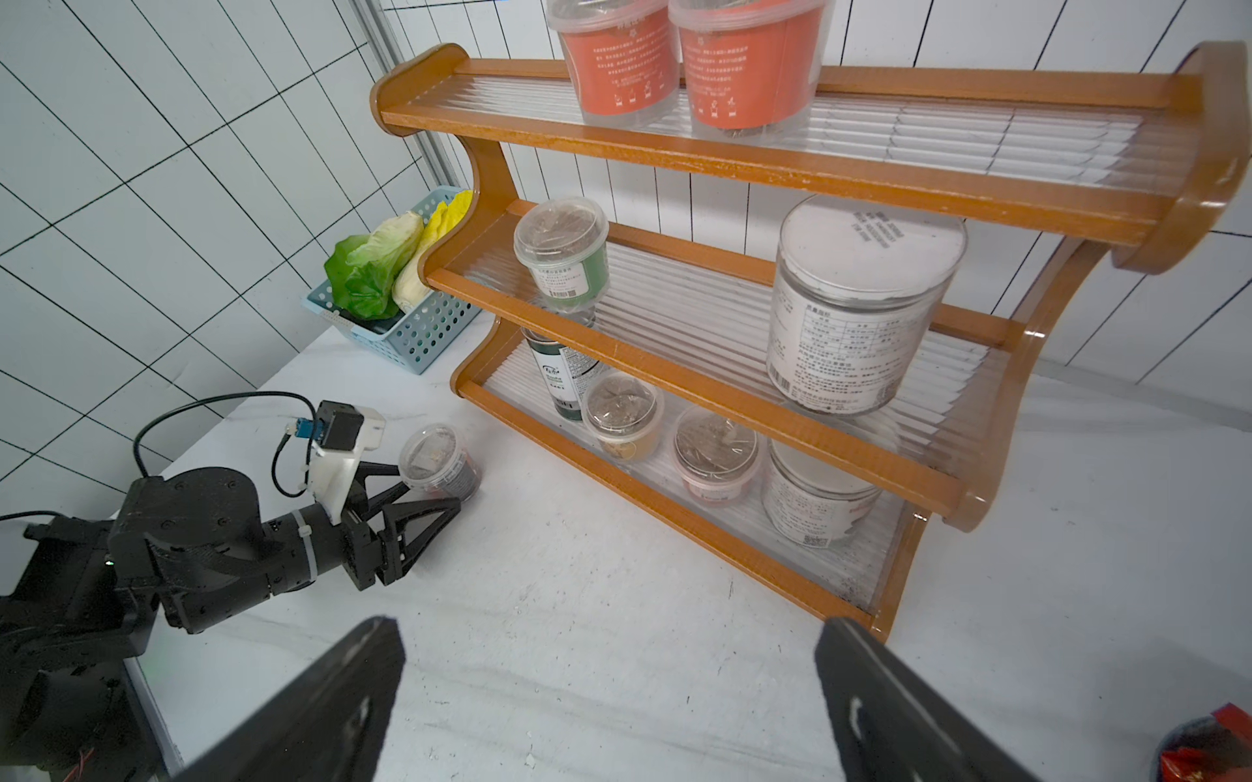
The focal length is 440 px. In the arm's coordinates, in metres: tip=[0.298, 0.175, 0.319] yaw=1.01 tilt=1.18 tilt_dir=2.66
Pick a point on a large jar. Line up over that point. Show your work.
Large jar: pixel (867, 259)
Where the gripper would land: (679, 750)
Error right in the picture ~ 0.120 m
Error up in the picture ~ 0.165 m
Picture right, in the arm's axes = (cos(yaw), sin(yaw)) = (cos(1.01), sin(1.01)) = (0.532, 0.847)
Picture up, in the arm's axes = (-sin(yaw), cos(yaw)) = (-0.847, 0.532)
Move = error right * picture right + error up * picture up = 0.120 * (0.532, 0.847) + 0.165 * (-0.847, 0.532) = (-0.076, 0.189) m
Goal = tip + move = (0.298, 0.175) + (-0.076, 0.189) = (0.222, 0.364) m
Distance to move = sqrt((-0.076)**2 + 0.189**2) = 0.204 m
Lined up to begin with (within 0.02 m)? 0.204 >= 0.02, so no
